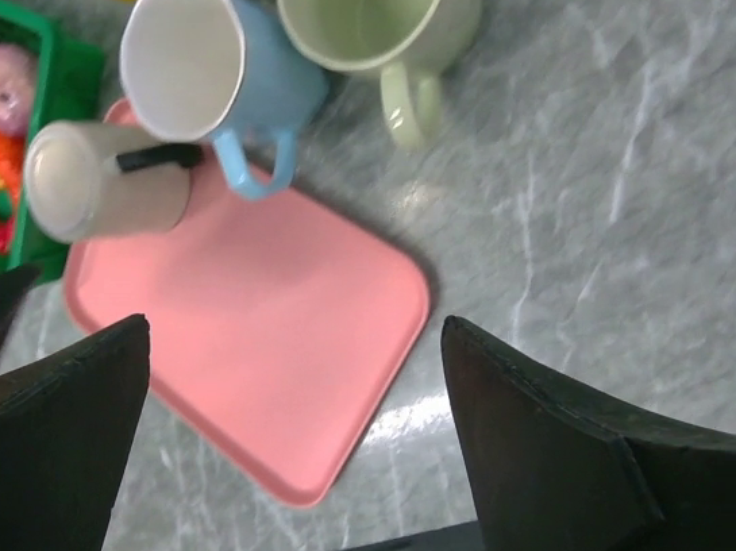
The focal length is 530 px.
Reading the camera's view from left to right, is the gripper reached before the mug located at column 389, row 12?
Yes.
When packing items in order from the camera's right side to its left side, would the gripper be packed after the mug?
Yes.
